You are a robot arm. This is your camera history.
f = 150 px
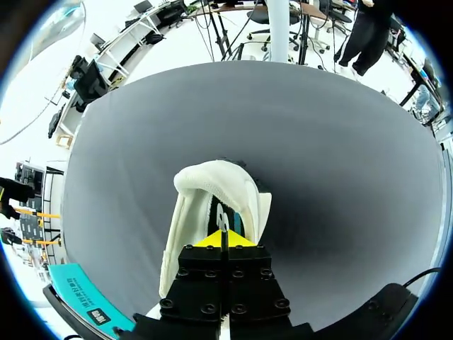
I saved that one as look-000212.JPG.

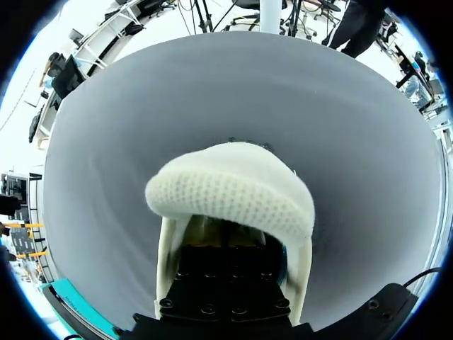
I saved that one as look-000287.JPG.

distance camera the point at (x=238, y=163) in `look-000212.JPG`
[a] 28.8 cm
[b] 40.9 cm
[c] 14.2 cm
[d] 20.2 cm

[d] 20.2 cm

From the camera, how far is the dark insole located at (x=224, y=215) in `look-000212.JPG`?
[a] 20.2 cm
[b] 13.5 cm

[b] 13.5 cm

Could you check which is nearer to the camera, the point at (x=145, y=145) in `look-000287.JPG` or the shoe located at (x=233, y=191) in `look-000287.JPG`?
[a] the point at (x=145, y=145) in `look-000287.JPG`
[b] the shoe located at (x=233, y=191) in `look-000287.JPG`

[b] the shoe located at (x=233, y=191) in `look-000287.JPG`

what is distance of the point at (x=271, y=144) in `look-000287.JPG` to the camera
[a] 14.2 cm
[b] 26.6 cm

[a] 14.2 cm

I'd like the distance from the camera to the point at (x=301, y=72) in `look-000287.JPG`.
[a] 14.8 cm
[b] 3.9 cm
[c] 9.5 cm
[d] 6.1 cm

[a] 14.8 cm

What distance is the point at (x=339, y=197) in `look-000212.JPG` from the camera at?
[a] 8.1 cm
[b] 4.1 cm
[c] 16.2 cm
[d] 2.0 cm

[c] 16.2 cm

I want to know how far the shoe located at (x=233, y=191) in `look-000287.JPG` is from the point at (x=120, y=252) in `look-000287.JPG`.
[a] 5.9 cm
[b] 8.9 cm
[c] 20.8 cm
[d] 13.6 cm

[c] 20.8 cm

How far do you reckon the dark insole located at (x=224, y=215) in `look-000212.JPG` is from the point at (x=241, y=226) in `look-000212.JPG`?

2.2 cm

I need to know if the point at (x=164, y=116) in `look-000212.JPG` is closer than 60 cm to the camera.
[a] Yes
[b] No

[a] Yes

